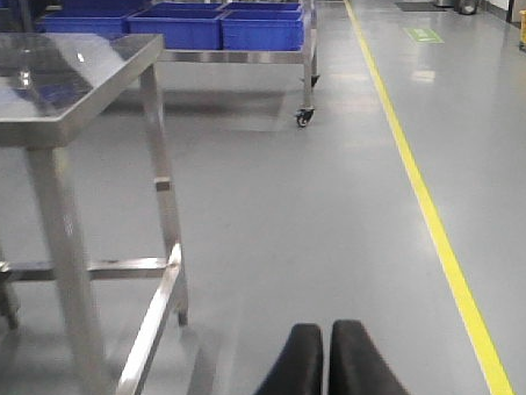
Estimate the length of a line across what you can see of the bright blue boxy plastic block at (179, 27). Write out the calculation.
True size ≈ 45.5 cm
Edges: (129, 25), (219, 30)
Size in pixels = √((219 − 129)² + (30 − 25)²) = 90 px
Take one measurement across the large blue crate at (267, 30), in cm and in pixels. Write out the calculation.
True size ≈ 42.0 cm
Edges: (222, 30), (303, 30)
Size in pixels = 303 − 222 = 81 px
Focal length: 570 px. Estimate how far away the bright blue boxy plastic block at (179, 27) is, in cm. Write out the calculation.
Depth = focal length × true size / size in pixels = 570 × 45.5 / 90 = 288.2 cm
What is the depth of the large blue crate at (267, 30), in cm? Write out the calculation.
Depth = focal length × true size / size in pixels = 570 × 42.0 / 81 = 295.6 cm
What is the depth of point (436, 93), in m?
3.662
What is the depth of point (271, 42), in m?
2.984
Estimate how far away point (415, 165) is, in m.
2.620
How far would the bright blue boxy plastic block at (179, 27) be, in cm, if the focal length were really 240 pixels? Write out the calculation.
Depth = focal length × true size / size in pixels = 240 × 45.5 / 90 = 121.3 cm
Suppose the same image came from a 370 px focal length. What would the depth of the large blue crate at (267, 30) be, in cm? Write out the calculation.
Depth = focal length × true size / size in pixels = 370 × 42.0 / 81 = 191.9 cm
